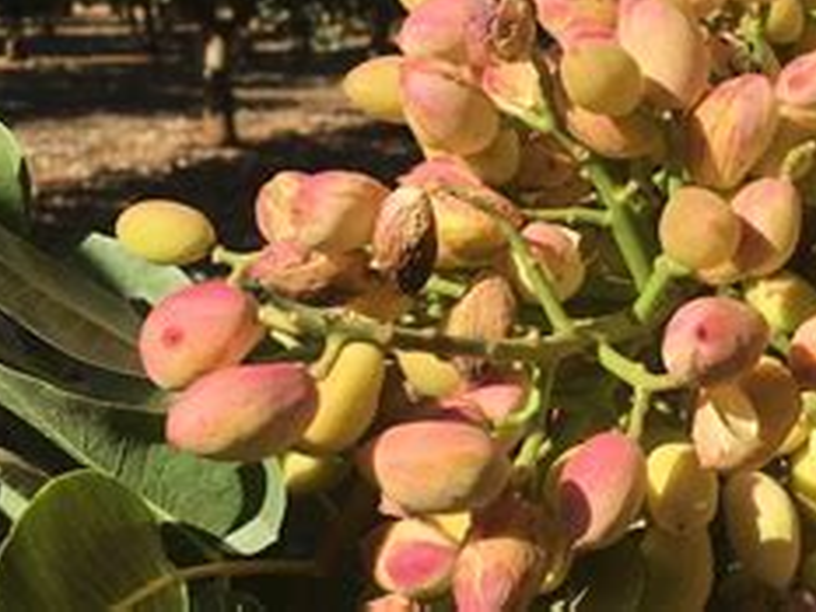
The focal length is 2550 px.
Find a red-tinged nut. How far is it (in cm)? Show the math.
Position in the image: (243, 410)
Edge pixels: (169, 431), (313, 393)
Size in pixels = sqrt((313 - 169)^2 + (431 - 393)^2) = 149 px
Actual size ≈ 2.3 cm
Depth = focal length * actual size / size in pixels = 2550 * 2.3 / 149 = 39.4 cm
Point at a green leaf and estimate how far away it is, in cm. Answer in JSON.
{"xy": [145, 456], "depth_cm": 41.5}
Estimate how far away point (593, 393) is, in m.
0.435
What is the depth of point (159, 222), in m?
0.450
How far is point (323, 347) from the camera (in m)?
0.413
